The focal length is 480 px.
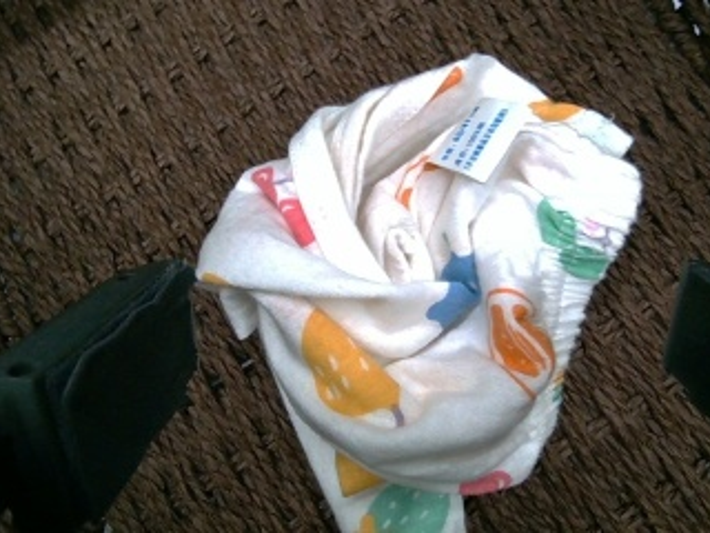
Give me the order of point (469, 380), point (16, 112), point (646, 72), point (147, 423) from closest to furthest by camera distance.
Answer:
point (147, 423) → point (469, 380) → point (646, 72) → point (16, 112)

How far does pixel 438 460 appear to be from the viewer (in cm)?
11.0

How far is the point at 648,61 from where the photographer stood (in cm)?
15.4

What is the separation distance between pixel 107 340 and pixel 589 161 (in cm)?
11.1

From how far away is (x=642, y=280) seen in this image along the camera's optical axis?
0.147 m

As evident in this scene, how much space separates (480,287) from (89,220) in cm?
13.9

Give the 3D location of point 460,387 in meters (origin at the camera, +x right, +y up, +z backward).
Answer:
(0.024, -0.028, -0.108)

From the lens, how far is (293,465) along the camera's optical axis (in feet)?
0.513

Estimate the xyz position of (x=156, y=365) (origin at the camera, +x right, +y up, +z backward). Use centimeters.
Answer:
(-3.2, -1.6, -8.0)

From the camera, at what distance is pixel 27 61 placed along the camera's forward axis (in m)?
0.187

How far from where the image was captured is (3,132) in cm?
18.6

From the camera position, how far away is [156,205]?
0.570 ft

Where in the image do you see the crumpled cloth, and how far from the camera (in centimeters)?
[424,300], 11.7 centimeters

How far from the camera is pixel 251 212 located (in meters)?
0.128

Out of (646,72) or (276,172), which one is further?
(646,72)

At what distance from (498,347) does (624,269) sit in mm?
68

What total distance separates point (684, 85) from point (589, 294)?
8.7 centimetres

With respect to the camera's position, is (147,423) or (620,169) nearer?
(147,423)
